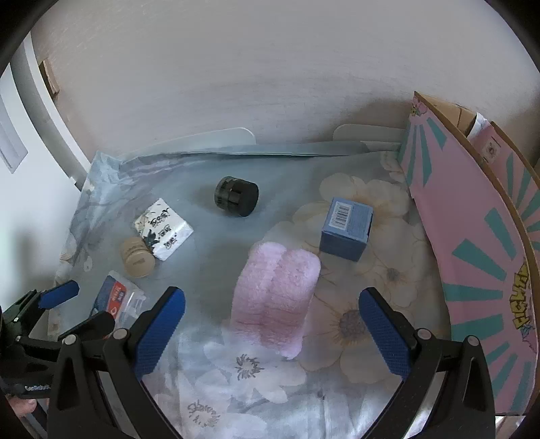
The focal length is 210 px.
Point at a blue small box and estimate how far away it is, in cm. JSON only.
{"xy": [347, 228], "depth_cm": 14.3}
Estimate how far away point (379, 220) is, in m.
0.18
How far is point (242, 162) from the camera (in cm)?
25.3
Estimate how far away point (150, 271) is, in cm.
18.1
